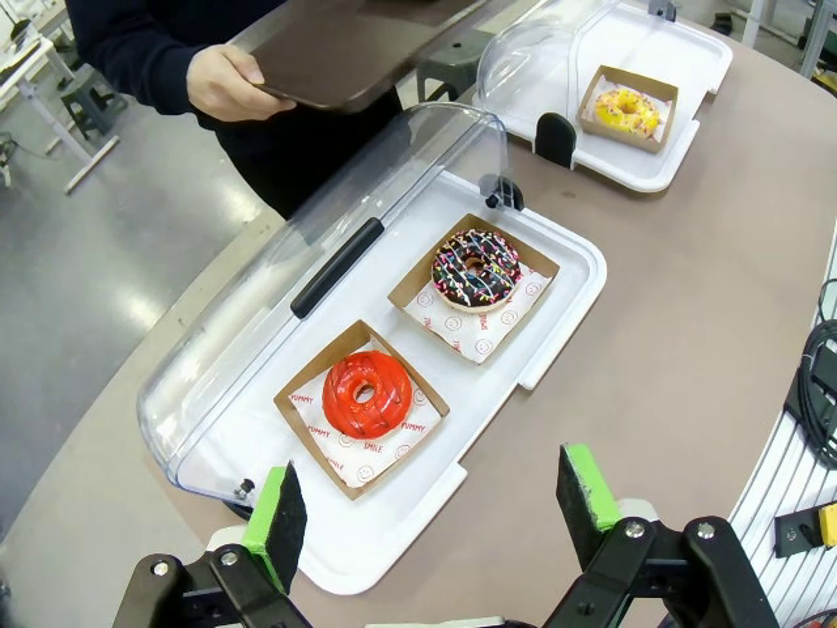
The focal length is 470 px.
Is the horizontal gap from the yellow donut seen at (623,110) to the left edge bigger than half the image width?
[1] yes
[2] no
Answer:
1
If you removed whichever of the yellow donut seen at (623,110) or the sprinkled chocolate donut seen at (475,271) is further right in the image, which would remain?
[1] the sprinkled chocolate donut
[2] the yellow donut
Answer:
1
